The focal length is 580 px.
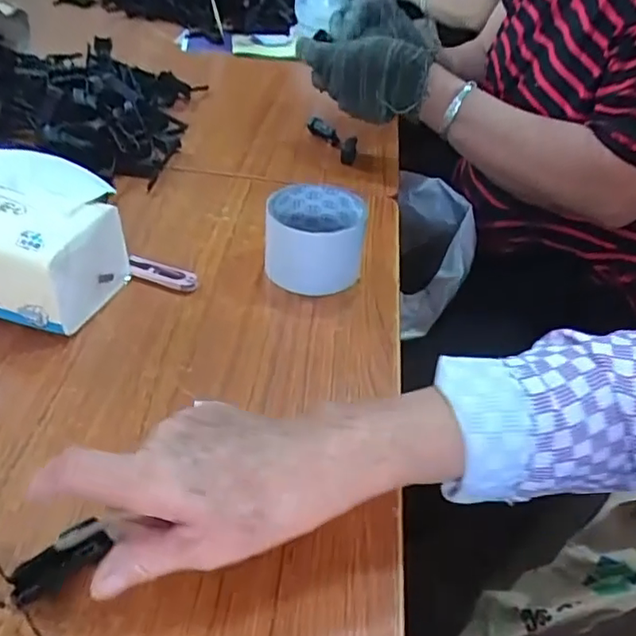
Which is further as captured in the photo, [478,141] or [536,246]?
[536,246]

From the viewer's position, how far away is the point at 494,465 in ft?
0.990

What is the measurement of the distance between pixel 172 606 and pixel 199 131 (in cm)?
55.1

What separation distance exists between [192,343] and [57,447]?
0.117 m

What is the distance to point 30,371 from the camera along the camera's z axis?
15.75 inches

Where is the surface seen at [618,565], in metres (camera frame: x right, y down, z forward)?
(0.297, 0.245, 0.578)

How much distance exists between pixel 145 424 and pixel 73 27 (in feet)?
3.290

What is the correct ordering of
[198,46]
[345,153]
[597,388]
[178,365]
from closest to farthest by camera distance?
[597,388] → [178,365] → [345,153] → [198,46]

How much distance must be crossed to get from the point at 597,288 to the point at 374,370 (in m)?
0.372

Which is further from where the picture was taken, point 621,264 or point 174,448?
point 621,264

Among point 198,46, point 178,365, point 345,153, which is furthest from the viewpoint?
point 198,46

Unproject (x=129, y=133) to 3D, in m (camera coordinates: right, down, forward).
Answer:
(-0.200, -0.196, 0.621)

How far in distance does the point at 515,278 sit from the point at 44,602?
22.62 inches

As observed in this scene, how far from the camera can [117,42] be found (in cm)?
106.4

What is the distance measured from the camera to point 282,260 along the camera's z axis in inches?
20.91

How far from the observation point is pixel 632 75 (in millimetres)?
520

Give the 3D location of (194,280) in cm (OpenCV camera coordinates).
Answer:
(-10.1, -3.1, 48.0)

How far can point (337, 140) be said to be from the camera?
703mm

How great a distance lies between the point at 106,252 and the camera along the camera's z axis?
0.448 meters

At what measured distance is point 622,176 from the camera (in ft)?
1.812

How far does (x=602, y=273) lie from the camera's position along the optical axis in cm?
66.3

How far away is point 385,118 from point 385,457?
47.3cm

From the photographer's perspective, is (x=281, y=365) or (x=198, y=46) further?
(x=198, y=46)
